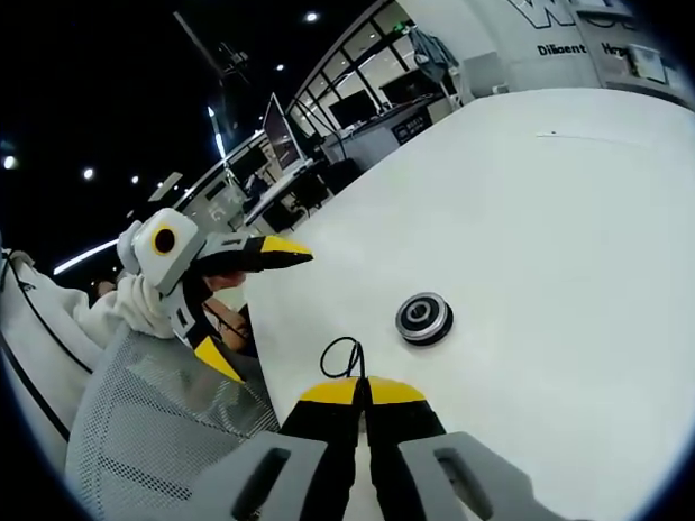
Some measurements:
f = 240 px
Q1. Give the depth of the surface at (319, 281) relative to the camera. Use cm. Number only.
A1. 33.7

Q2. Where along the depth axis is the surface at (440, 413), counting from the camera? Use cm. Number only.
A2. 12.0

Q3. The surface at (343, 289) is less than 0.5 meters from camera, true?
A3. Yes

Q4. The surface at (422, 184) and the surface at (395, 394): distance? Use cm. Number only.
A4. 37.1

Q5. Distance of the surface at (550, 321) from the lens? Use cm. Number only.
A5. 11.4

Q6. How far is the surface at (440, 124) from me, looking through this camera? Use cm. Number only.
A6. 67.6

